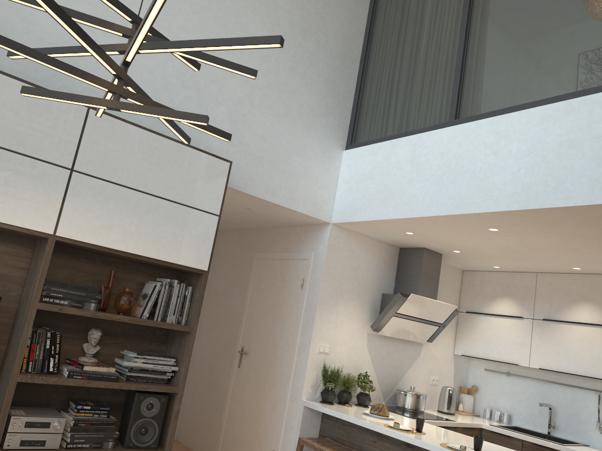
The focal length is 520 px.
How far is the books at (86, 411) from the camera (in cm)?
320.4
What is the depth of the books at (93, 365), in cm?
320.5
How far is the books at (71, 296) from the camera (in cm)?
314.3
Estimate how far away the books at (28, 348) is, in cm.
299.7
